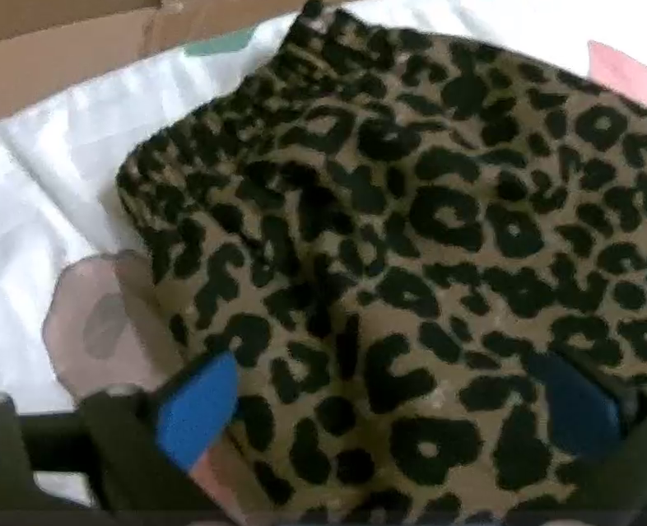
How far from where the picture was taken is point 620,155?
9.04 inches

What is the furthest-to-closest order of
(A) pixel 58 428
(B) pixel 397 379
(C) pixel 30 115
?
1. (C) pixel 30 115
2. (B) pixel 397 379
3. (A) pixel 58 428

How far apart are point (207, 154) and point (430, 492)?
0.492ft

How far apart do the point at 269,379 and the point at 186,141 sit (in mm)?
101

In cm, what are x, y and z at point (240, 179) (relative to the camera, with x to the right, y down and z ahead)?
(-3.1, -3.1, 22.8)

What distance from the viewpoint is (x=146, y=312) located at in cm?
24.4

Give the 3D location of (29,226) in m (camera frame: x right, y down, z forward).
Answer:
(-0.138, -0.014, 0.262)

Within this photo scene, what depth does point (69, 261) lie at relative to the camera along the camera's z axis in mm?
254

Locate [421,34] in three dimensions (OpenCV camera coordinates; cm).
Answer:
(4.2, -10.1, 25.6)

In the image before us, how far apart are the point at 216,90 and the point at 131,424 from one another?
0.22 metres

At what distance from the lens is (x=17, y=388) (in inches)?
9.33

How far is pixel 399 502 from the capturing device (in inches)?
7.11

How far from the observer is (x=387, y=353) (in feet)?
0.64

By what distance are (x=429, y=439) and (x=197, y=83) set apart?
0.20m

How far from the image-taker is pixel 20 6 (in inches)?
13.48

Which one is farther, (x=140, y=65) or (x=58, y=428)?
(x=140, y=65)

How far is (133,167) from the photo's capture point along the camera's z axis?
0.24m

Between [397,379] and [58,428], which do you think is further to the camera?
[397,379]

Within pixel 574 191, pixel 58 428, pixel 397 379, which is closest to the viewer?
pixel 58 428

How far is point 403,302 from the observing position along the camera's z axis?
0.20 meters

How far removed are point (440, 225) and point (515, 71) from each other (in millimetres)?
82

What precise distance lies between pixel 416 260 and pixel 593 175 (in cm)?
8.4

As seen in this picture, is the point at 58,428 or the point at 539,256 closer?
the point at 58,428
